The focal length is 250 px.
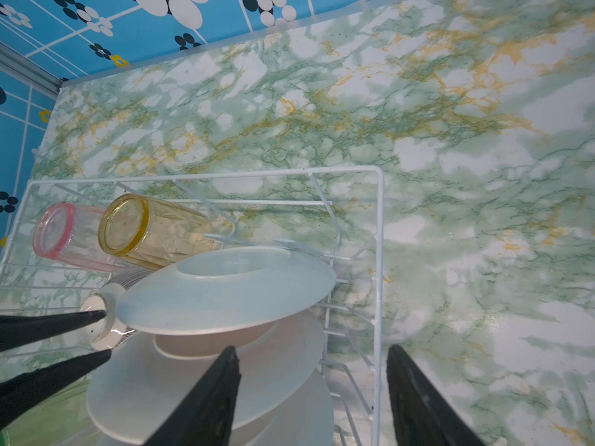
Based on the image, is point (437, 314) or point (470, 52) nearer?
point (437, 314)

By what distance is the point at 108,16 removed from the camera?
47.9 centimetres

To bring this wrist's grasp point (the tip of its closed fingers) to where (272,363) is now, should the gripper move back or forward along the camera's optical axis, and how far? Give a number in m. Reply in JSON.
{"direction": "forward", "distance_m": 0.083}

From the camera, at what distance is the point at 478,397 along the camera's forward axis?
0.216 m

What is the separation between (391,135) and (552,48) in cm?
18.7

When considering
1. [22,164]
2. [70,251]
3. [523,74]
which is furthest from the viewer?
[22,164]

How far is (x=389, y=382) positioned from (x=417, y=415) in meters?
0.022

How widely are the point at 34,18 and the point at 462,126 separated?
78.6cm

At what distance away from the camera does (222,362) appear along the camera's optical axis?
86mm

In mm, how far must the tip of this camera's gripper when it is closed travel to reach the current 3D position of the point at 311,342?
113

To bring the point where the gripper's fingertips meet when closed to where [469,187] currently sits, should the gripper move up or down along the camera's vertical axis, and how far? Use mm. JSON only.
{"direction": "up", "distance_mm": 84}

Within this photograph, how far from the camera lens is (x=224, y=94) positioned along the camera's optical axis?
42.0cm

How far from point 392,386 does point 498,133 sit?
0.288m

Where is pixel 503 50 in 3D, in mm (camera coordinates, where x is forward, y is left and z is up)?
(269, -238, 188)

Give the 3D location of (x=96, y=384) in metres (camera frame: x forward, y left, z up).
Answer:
(0.177, 0.133, -0.101)

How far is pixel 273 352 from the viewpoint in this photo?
0.611 feet

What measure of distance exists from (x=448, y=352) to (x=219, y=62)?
0.518 m

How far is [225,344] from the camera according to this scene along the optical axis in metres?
0.185

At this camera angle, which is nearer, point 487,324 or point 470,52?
point 487,324

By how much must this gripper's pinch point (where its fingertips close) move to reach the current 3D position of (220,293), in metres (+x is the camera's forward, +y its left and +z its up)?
(0.073, 0.055, 0.004)

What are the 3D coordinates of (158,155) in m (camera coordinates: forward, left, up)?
(0.446, 0.241, 0.112)

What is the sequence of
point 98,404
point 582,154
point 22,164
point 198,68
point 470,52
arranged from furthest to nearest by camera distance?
point 22,164 > point 198,68 > point 470,52 > point 582,154 > point 98,404

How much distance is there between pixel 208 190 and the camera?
0.386 metres

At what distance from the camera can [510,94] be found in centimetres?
25.6

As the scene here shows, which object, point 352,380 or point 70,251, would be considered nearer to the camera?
point 352,380

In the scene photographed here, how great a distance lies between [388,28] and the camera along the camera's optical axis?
33.1cm

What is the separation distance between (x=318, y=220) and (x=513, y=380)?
23.1 centimetres
